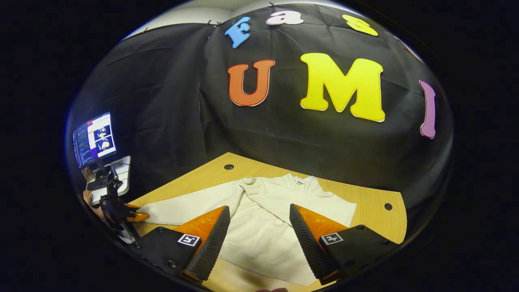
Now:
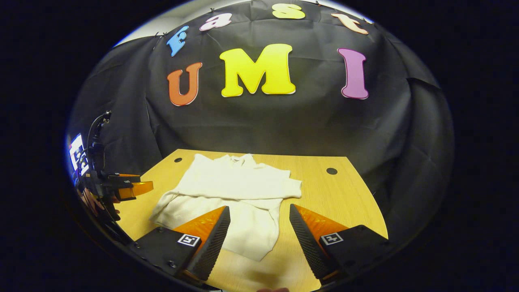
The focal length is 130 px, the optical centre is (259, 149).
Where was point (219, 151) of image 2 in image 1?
[279, 167]
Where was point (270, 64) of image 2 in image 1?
[362, 82]
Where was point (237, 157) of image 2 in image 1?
[301, 178]
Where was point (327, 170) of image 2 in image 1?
[385, 205]
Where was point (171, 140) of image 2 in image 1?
[221, 141]
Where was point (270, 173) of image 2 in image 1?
[337, 206]
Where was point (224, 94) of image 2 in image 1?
[303, 104]
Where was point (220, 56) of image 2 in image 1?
[302, 58]
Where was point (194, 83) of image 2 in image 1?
[263, 83]
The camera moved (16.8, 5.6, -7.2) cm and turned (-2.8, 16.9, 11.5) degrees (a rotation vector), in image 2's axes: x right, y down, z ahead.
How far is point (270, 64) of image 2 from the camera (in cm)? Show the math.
In image 1: (362, 82)
Lens distortion: too large to triangulate
Estimated depth ~ 47.1 cm
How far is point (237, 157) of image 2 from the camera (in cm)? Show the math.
In image 1: (301, 178)
Lens distortion: too large to triangulate
Estimated depth ~ 71.7 cm
